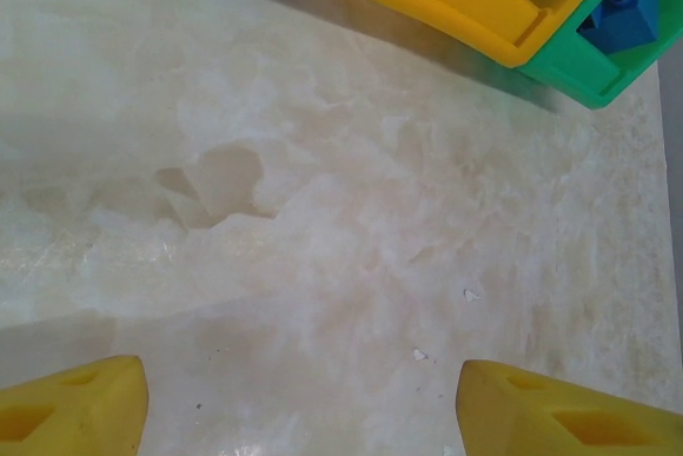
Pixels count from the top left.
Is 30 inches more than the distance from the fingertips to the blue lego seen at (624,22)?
yes
